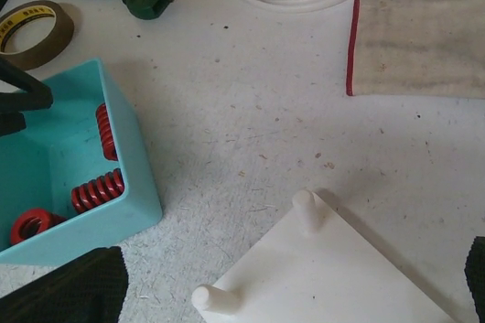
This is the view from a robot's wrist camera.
- remaining stroke from the gripper tips to the red spring at (104, 188): 0.168 metres
- finger-to-white peg at (209, 298) gap: 0.127 metres
- the white base plate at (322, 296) relative to gripper: 0.022 metres to the right, 0.136 metres down and 0.099 metres forward
- tool tip to the teal bin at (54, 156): 0.340 metres
- the red spring at (104, 188) lateral displacement from the jaws: 0.154 metres to the left
